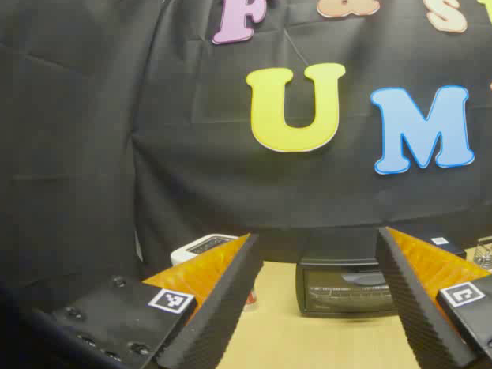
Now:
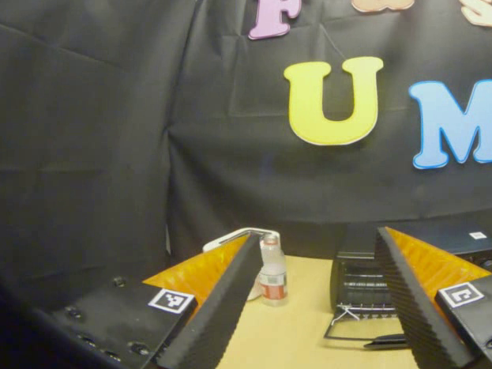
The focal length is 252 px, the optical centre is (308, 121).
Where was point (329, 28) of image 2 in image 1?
[293, 34]
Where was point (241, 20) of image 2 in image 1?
[205, 24]
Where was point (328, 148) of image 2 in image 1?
[290, 154]
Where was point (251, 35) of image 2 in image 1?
[215, 39]
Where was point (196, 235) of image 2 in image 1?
[165, 242]
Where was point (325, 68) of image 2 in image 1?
[287, 74]
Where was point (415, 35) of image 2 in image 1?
[379, 41]
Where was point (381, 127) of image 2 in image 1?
[343, 133]
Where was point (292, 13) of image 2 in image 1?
[257, 17]
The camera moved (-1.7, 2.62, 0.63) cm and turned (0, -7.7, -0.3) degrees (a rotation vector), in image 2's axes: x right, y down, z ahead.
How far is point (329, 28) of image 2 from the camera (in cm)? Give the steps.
Match in image 1: (293, 34)
Lens distortion: too large to triangulate
Estimated depth ≈ 95.6 cm
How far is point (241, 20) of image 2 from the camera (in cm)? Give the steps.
Match in image 1: (205, 24)
Lens distortion: too large to triangulate
Estimated depth ≈ 108.4 cm
